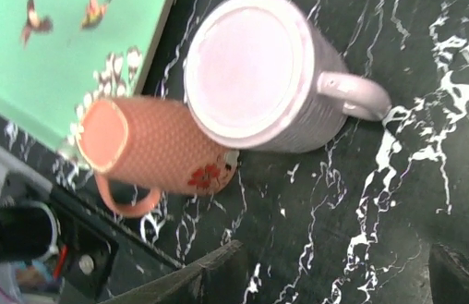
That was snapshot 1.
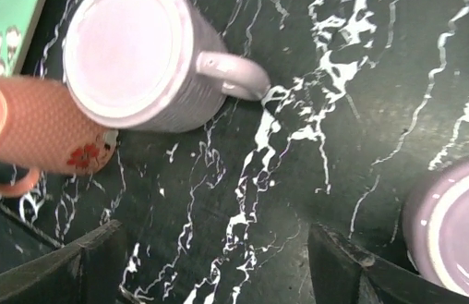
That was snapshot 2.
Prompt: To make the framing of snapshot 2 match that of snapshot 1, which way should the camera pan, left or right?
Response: left

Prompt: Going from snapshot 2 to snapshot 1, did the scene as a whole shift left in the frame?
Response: no

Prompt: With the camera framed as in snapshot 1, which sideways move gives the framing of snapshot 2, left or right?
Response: right

